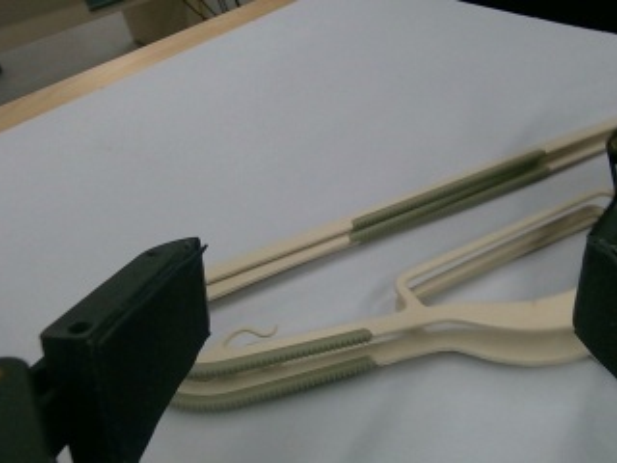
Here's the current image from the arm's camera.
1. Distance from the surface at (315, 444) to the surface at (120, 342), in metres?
0.142 metres.
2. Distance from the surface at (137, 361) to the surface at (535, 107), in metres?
0.373 metres.
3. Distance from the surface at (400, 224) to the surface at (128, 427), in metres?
0.216 metres.
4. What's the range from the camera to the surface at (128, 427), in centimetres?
6.8 centimetres.
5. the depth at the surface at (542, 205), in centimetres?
26.5 centimetres.
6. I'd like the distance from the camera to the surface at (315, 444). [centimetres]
18.2 centimetres.
